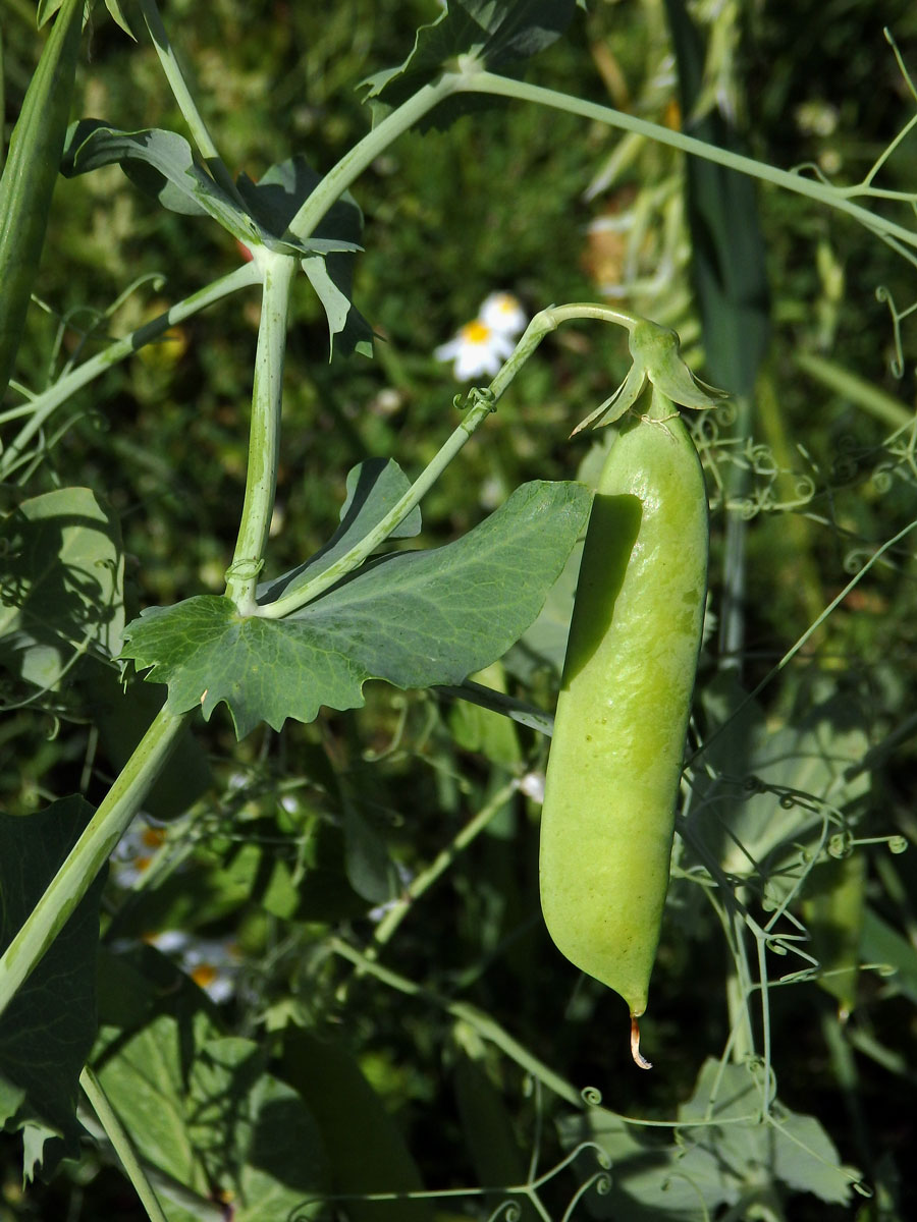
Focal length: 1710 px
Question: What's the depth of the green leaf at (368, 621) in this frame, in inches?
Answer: 7.2 in

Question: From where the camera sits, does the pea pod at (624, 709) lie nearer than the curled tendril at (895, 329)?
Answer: Yep

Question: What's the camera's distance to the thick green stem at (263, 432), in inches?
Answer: 7.4 in

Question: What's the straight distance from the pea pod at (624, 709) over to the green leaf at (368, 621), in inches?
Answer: 1.1 in

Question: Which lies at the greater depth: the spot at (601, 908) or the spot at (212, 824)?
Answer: The spot at (212, 824)

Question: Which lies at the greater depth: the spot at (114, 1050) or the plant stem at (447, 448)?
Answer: The spot at (114, 1050)

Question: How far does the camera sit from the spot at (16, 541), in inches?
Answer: 8.7 in

